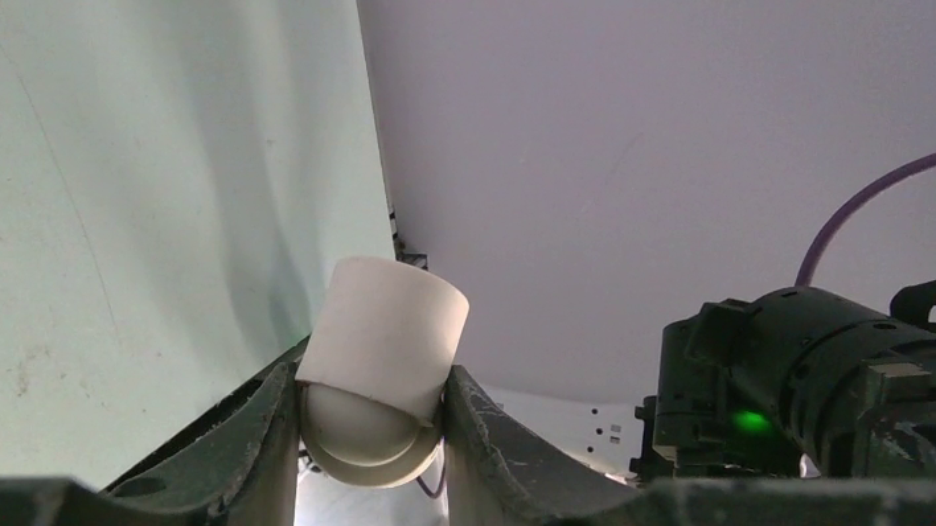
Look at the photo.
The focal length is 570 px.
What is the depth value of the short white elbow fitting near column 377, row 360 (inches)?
4.9 inches
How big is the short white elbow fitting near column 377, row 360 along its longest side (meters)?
0.053 meters
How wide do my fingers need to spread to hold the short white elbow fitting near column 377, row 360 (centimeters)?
3.3 centimeters
